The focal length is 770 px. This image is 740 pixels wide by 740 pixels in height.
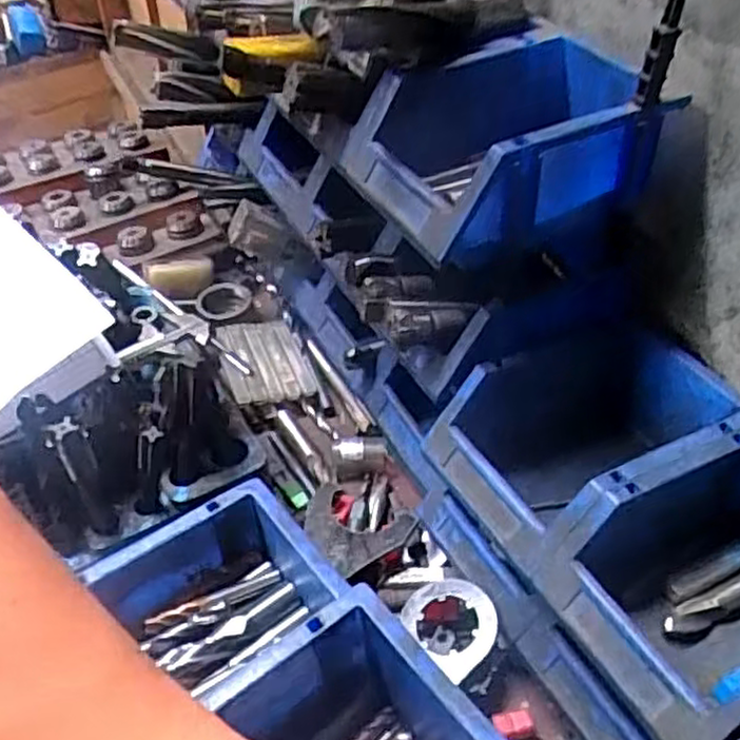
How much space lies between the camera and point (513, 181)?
370mm

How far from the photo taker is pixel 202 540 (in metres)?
0.41

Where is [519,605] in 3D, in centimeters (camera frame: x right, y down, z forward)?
(8.4, 13.2, 42.7)

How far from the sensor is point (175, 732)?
0.638 feet

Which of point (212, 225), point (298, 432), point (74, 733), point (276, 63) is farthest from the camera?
point (212, 225)

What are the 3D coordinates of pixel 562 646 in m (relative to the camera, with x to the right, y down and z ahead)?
(0.101, 0.145, 0.400)

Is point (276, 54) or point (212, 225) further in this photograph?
point (212, 225)

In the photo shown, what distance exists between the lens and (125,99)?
1.46m

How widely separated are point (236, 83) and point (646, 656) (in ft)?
1.20

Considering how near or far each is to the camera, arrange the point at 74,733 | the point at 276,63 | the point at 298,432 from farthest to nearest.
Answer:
the point at 298,432, the point at 276,63, the point at 74,733

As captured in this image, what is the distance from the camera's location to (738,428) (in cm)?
39.8

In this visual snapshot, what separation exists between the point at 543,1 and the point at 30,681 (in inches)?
18.44

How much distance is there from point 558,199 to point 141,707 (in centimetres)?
31.0

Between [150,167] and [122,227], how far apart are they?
0.212ft

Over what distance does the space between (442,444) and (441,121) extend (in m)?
0.18

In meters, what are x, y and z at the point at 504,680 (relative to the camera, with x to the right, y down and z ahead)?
(0.077, 0.178, 0.438)

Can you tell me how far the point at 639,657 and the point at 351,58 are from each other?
0.34 meters

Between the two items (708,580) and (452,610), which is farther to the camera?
(452,610)

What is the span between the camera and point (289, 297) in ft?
2.20

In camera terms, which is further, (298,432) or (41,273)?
(298,432)

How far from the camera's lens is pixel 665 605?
15.54 inches

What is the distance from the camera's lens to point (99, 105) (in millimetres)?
1516

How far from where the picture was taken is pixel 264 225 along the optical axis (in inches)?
24.11
